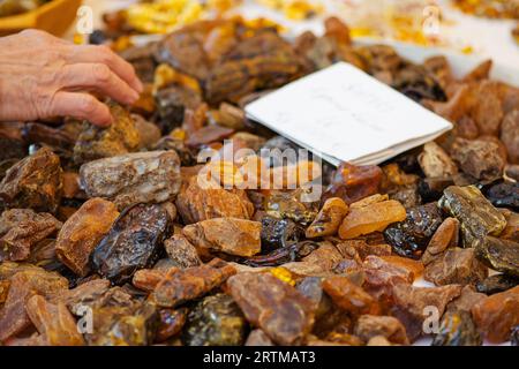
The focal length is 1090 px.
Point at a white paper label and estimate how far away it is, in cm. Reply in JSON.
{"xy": [347, 115], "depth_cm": 77.2}
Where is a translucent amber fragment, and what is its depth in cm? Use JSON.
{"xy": [272, 306], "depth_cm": 57.2}
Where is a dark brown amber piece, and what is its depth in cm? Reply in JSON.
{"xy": [253, 68], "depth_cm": 85.6}
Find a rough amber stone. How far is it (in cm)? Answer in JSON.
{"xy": [133, 178], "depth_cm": 68.5}
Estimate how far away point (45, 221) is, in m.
0.664
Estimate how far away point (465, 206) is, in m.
0.660
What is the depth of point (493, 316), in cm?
59.6
